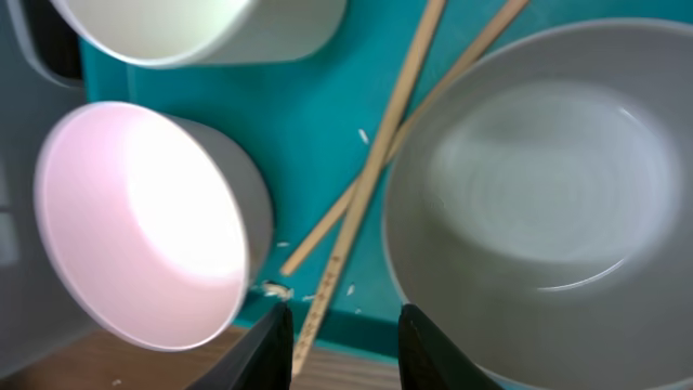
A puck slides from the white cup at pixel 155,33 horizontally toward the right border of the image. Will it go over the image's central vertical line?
Yes.
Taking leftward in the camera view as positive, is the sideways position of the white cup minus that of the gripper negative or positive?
Positive.
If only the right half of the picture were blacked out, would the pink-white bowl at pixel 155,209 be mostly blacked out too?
No.
